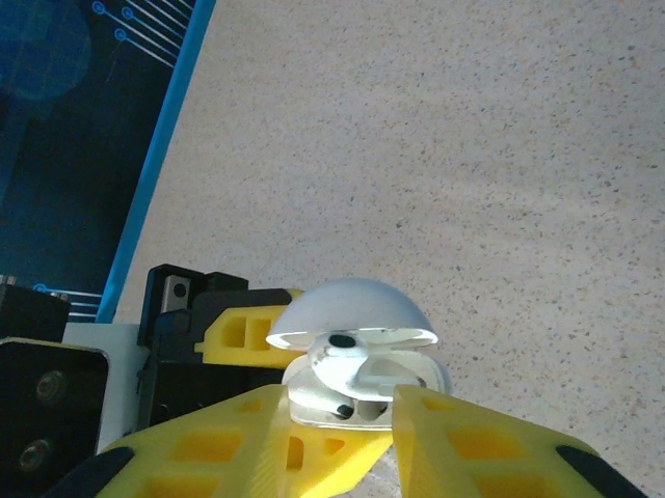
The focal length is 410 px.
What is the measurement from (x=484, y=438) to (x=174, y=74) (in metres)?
0.805

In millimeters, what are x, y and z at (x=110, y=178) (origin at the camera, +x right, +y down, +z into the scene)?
(-382, -127, 691)

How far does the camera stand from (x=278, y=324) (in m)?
0.112

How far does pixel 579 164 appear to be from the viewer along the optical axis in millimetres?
305

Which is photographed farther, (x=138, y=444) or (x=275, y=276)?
(x=275, y=276)

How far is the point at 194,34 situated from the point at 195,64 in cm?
8.3

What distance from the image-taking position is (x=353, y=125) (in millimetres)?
443

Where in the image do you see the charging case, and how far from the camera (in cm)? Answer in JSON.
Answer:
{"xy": [353, 309], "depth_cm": 10.4}

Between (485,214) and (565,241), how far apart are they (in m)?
0.064

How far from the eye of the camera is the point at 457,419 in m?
0.071

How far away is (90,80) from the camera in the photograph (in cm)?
63.4

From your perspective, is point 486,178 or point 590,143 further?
point 486,178

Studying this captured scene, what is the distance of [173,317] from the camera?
0.152 meters

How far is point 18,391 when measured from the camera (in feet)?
0.342

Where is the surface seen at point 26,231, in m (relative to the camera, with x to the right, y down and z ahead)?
(-0.471, -0.033, 0.615)

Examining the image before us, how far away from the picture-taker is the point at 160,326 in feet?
0.506

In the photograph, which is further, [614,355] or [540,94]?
[540,94]

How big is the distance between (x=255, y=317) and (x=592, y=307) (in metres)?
0.254
